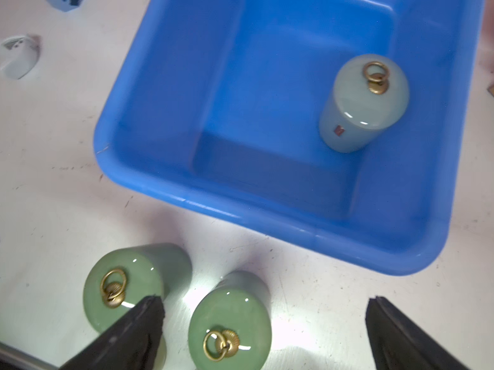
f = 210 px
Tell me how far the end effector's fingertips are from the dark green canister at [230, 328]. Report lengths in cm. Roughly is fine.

About 13 cm

